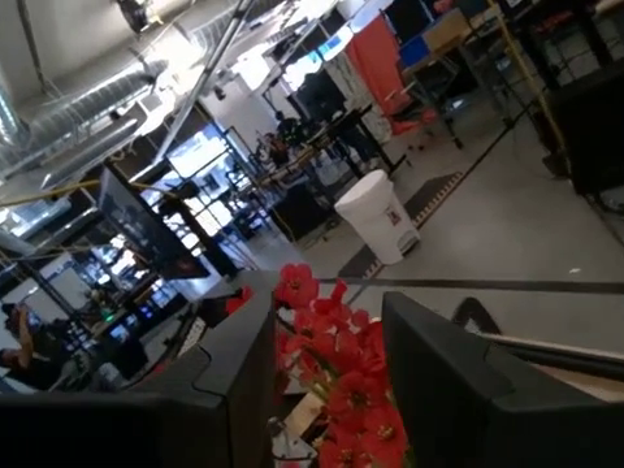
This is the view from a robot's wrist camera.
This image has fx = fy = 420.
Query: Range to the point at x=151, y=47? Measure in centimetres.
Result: 430.3 centimetres
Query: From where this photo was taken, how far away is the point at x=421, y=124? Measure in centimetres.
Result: 516.4 centimetres
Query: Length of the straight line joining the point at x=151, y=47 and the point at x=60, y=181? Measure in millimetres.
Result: 1979 millimetres
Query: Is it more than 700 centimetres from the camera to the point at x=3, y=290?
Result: Nope
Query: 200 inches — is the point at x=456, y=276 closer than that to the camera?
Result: Yep
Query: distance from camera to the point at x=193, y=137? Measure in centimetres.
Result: 535.4 centimetres
